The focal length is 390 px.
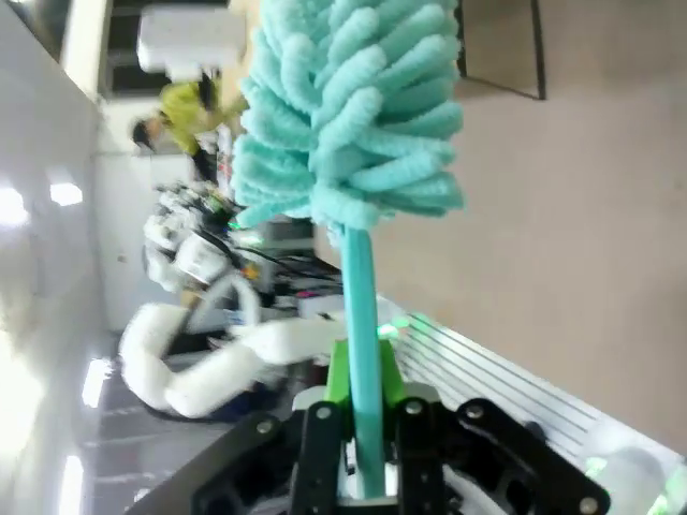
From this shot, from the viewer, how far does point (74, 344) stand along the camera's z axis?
3.418 m

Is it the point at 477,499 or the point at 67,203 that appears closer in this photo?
the point at 477,499

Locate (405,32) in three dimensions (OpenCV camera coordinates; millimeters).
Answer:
(19, -71, 102)

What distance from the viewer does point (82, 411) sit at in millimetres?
3207

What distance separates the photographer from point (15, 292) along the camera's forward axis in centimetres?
210.7

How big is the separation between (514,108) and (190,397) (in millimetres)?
871

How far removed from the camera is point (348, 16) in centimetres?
10.0

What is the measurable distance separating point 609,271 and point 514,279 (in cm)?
15.3

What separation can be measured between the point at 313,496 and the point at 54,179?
431.9cm

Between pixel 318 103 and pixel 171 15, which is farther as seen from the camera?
pixel 171 15

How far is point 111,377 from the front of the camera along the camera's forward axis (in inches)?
174.82

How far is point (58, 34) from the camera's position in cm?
329.4

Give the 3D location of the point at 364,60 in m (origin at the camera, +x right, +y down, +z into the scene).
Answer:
(0.006, -0.057, 0.097)

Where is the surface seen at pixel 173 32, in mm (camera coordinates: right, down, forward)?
(-207, -282, 376)

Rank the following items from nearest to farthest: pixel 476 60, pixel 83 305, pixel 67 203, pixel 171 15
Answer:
pixel 171 15, pixel 476 60, pixel 67 203, pixel 83 305

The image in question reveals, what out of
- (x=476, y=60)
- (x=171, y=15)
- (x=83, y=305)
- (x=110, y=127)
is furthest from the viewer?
(x=110, y=127)

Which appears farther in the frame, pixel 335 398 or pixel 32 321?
pixel 32 321

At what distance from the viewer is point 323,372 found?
2338mm

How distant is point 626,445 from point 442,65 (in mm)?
643

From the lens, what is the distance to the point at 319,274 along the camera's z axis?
2592 millimetres

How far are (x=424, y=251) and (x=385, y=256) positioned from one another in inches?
5.40

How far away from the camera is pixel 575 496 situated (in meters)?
0.065

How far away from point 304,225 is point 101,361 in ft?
12.208
